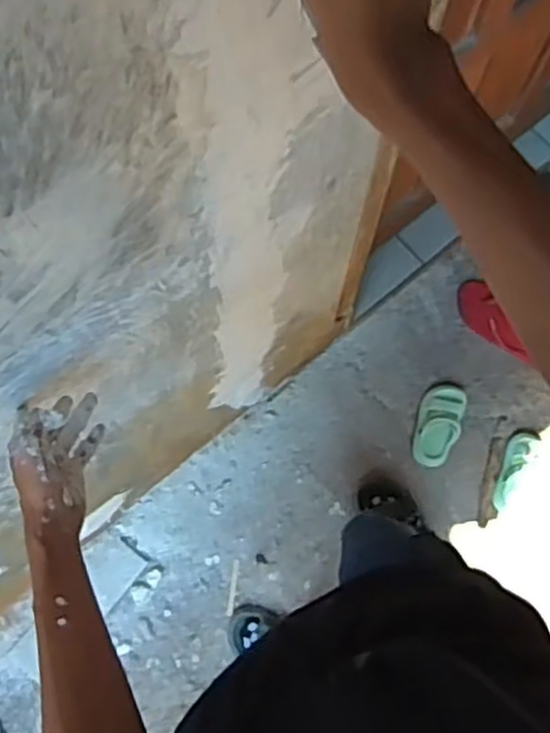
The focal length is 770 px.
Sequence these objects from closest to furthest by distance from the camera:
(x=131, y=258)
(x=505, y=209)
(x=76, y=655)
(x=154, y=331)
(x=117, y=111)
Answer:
(x=505, y=209)
(x=117, y=111)
(x=76, y=655)
(x=131, y=258)
(x=154, y=331)

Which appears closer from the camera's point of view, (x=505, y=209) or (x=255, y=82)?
(x=505, y=209)

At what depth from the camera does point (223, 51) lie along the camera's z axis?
49.8cm

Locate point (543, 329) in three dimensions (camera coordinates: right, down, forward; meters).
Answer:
(0.145, -0.020, 0.421)

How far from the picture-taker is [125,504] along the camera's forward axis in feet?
4.765

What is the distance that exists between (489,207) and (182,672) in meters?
1.336

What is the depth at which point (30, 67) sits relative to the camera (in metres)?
0.394

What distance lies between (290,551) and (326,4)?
1.312 meters

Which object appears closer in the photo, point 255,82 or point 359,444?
point 255,82

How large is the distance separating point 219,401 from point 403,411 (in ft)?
1.597

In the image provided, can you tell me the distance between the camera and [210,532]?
154.4 cm

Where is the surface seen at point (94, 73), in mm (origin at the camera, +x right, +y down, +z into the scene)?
(-103, -167, 432)

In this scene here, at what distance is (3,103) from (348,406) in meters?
1.254

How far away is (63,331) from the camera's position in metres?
0.673

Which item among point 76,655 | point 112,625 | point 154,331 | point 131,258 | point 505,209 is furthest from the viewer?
point 112,625

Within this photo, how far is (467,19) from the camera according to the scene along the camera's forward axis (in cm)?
100.3

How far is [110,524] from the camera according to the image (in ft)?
4.974

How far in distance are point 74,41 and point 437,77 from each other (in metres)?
0.190

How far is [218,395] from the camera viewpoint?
124.4 cm

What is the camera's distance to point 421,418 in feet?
5.190

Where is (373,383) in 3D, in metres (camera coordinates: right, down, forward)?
(0.204, 0.035, 1.605)

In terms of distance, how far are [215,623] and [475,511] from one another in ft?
1.865

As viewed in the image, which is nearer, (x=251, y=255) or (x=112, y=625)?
(x=251, y=255)
